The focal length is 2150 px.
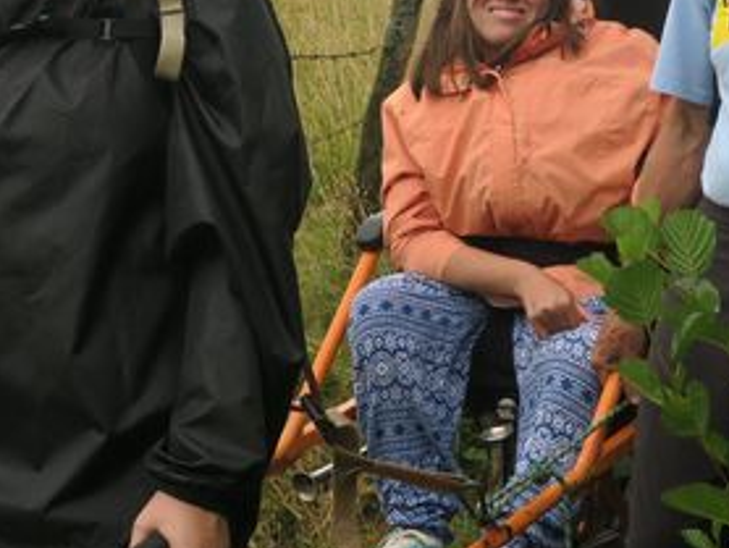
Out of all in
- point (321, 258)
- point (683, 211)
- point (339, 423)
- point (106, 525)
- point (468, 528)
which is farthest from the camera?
point (321, 258)

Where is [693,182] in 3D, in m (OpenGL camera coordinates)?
(0.63, 0.18, -4.10)

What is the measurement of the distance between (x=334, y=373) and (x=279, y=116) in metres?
4.16

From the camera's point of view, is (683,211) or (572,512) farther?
(572,512)

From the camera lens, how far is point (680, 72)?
4.01 metres

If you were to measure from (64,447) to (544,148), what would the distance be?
241cm

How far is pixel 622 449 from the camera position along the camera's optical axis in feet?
15.2

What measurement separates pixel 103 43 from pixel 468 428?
10.6ft

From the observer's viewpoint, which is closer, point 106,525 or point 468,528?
point 106,525

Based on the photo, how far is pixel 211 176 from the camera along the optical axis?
2.68 m

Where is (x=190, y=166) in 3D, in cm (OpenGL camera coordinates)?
(-21, 13, -267)

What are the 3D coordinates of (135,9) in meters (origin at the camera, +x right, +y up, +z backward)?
(-0.29, 0.34, -2.75)

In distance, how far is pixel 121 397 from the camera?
2704mm

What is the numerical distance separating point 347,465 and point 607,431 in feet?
1.83

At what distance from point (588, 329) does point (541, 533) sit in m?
0.46

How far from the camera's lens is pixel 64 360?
8.81 ft

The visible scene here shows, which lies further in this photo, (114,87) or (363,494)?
(363,494)

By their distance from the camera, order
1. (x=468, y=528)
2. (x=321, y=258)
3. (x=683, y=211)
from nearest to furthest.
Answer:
(x=683, y=211) < (x=468, y=528) < (x=321, y=258)

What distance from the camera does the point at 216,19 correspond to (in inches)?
108

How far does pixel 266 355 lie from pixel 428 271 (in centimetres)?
230

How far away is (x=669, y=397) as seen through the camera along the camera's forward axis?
6.65 ft

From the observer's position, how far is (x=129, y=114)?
2.71m

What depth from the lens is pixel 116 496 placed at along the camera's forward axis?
8.88 ft
